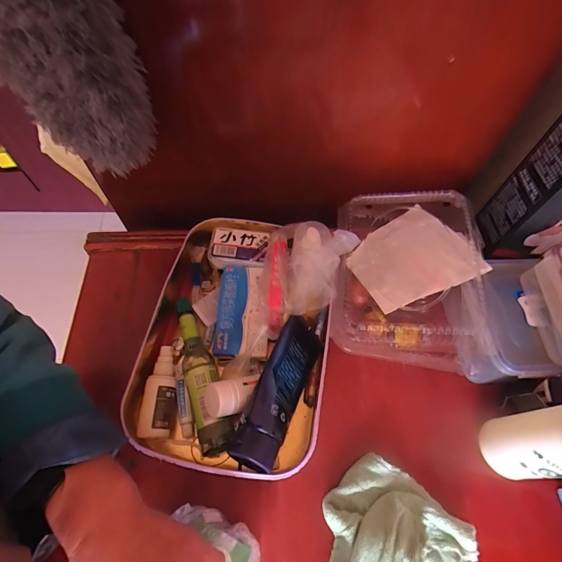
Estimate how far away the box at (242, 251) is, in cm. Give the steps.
Edge pixels: (208, 247), (267, 247)
Real size ≈ 7.9 cm
Size in pixels = 267 − 208 = 59 px
Focal length ≈ 330 px
Depth = focal length × real size ÷ size in pixels = 330 × 7.9 ÷ 59 = 44.2 cm
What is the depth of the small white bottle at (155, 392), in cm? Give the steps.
Edge pixels: (171, 346), (152, 439)
Real size ≈ 10.8 cm
Size in pixels = √((171 − 152)² + (439 − 346)²) = 95 px
Depth = focal length × real size ÷ size in pixels = 330 × 10.8 ÷ 95 = 37.5 cm
